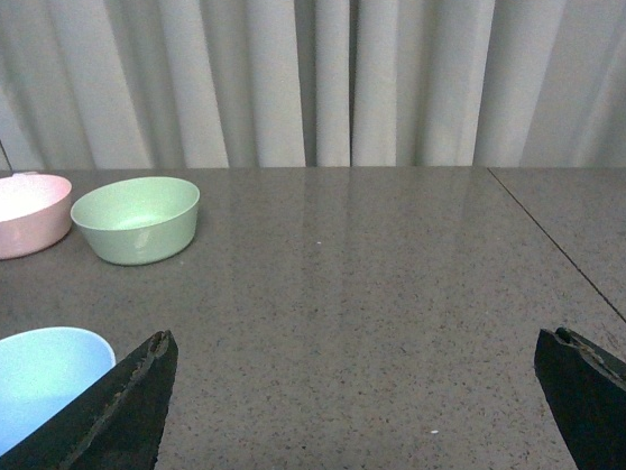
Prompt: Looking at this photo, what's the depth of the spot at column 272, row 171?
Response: approximately 61.6 cm

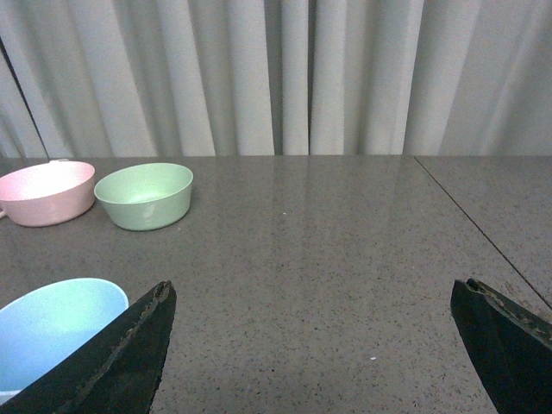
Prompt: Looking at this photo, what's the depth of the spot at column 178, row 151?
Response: approximately 65.3 cm

